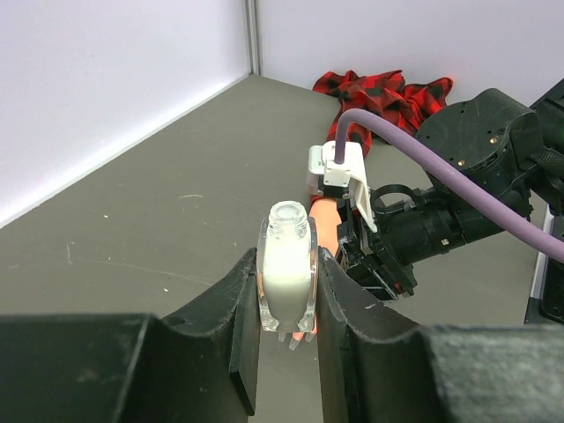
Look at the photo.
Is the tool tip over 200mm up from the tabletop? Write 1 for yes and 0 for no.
1
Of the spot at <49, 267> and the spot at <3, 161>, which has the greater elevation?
the spot at <3, 161>
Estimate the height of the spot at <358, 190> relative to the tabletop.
212mm
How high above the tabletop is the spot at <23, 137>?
95mm
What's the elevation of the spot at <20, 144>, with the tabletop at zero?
87mm
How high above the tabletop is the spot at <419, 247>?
165mm
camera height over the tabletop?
393mm
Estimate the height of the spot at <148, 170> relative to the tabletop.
0mm
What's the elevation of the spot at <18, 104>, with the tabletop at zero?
142mm
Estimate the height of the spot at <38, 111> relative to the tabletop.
122mm
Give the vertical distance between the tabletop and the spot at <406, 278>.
135mm
